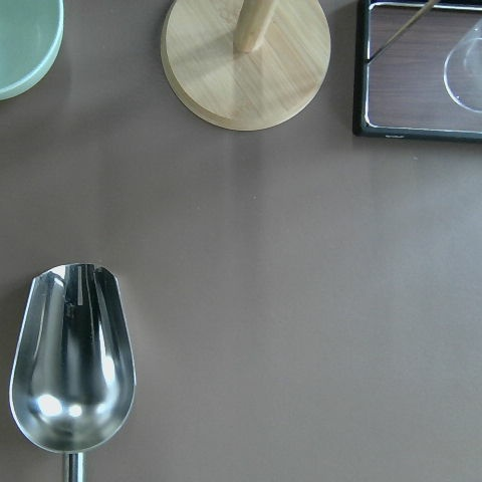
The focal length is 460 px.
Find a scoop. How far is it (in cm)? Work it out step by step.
Location: (72, 382)
Edges: (58, 451), (97, 266)
Size in pixels = √((97 - 58)² + (451 - 266)²) = 189 px
Physical size ≈ 14.5 cm
Distance from the camera = focal length × physical size / size in pixels = 460 × 14.5 / 189 = 35.3 cm
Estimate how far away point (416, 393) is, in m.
0.397
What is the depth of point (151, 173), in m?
0.405
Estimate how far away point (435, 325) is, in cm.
40.0
